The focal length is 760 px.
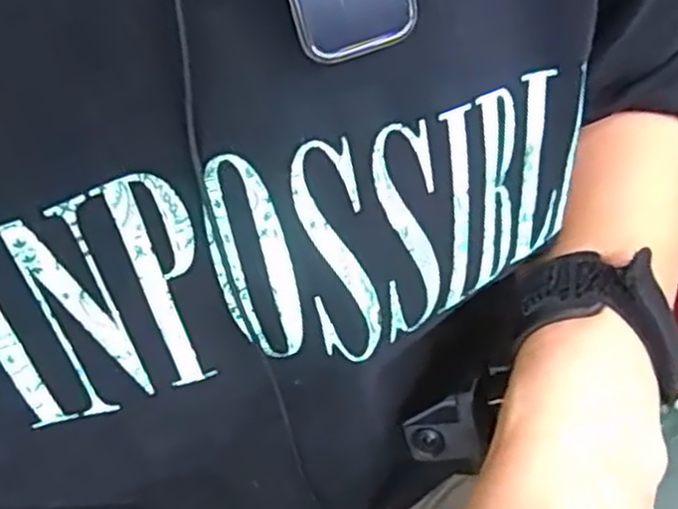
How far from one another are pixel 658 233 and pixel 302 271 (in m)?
0.17

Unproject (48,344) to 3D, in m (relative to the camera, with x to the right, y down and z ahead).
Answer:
(-0.070, 0.023, 0.198)

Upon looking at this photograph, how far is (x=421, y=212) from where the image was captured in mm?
203

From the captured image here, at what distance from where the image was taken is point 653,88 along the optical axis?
0.986ft

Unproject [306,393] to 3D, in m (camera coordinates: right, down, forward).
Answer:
(-0.009, 0.041, 0.224)

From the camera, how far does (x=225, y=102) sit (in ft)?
0.60

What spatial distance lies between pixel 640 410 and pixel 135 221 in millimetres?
149

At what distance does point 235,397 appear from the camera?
0.22m

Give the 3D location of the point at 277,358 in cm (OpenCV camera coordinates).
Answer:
(-1.6, 3.0, 21.7)

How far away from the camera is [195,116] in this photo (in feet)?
0.60

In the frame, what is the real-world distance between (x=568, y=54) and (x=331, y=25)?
8.1cm

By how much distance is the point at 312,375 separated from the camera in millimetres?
220

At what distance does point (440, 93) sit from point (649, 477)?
123mm

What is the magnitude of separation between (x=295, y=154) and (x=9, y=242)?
65 millimetres

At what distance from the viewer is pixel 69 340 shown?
19.9 cm

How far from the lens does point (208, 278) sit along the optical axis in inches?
8.01

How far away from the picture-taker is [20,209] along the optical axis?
0.582ft

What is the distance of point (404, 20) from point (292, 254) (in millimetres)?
62
